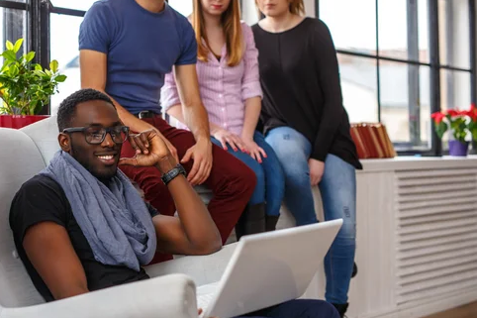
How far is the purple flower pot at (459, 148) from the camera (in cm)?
465.2
